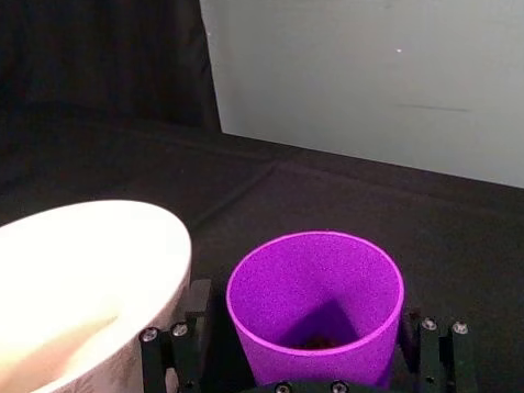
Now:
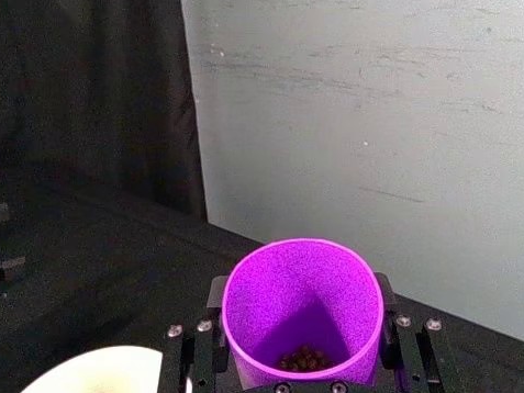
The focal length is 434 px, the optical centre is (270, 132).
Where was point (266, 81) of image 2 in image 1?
out of view
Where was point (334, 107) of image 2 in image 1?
[360, 11]
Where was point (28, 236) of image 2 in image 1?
[24, 156]
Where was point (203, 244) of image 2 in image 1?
[216, 148]
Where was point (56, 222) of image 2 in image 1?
[56, 143]
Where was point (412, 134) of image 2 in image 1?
[453, 29]
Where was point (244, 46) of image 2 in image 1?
out of view
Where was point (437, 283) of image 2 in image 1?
hidden
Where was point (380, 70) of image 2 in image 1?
out of view
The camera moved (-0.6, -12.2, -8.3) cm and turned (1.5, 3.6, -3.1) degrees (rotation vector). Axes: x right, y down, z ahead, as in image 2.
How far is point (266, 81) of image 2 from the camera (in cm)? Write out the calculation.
Match in image 1: out of view, so can't triangulate
Estimated depth ≈ 85.8 cm
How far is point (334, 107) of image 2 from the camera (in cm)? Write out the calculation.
Match in image 1: (360, 11)
Lens distortion: small
Corrected for the turn = (360, 11) rotated by (-1.5, -3.6, 3.1) degrees = (337, 29)
Disparity in y = 29 − 107 = -78 px
Pixels from centre = 29 − 132 = -103 px
Depth = (focal length × move down − pixels from centre × move ahead) / disparity = (434 × (-12.2) − (-103) × (-8.3)) / (-78) = (-5294.8 − 854.9) / (-78) = -6149.7 / (-78) = 78.8 cm
